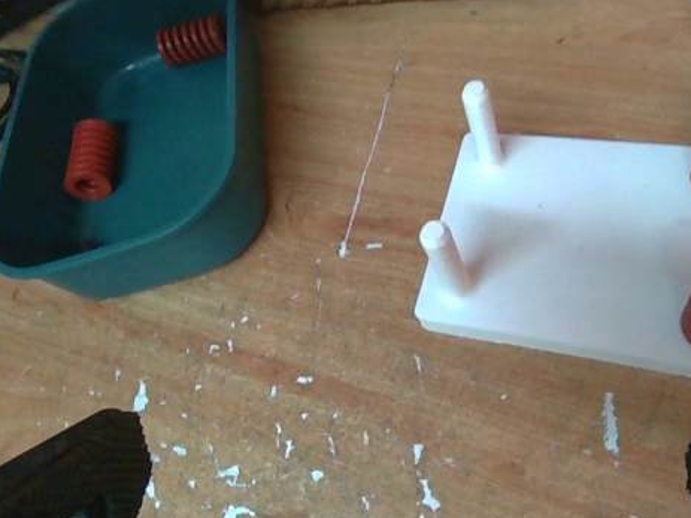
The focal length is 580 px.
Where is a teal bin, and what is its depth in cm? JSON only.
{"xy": [230, 200], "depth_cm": 32.2}
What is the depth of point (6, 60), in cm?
52.1
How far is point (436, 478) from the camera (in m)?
0.269
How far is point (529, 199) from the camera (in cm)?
31.3
